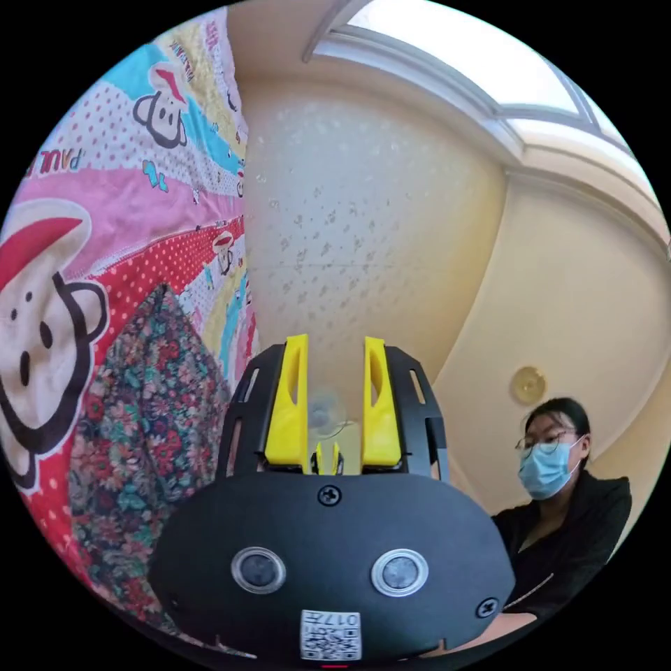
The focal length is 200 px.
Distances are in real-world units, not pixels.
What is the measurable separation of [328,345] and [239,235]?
1.04m

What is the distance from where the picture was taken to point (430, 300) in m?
1.63

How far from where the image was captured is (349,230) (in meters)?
1.07

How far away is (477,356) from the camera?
1.92 metres

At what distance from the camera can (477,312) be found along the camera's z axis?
184.8cm

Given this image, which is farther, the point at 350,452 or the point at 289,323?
the point at 350,452

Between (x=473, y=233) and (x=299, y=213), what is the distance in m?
1.46

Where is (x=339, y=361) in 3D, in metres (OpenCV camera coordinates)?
(0.015, 0.175, 1.736)

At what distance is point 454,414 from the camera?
2287mm

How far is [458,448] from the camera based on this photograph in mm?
2198

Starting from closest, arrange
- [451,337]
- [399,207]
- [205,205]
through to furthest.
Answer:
1. [205,205]
2. [399,207]
3. [451,337]

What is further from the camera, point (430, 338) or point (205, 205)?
point (430, 338)

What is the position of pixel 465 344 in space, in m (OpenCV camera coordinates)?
(1.515, 0.027, 2.061)

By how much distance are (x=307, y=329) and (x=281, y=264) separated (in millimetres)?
506

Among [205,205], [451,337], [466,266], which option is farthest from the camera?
[451,337]

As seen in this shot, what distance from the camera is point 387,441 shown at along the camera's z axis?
0.07m

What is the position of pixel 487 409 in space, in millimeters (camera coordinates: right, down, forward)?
(1731, 776, 1814)

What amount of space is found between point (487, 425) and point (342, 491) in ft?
8.74

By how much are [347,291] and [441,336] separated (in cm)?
131.0

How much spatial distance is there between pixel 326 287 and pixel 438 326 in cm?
128.5

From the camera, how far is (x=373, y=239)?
1.15m

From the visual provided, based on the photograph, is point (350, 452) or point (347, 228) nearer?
point (347, 228)

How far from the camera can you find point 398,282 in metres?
1.41
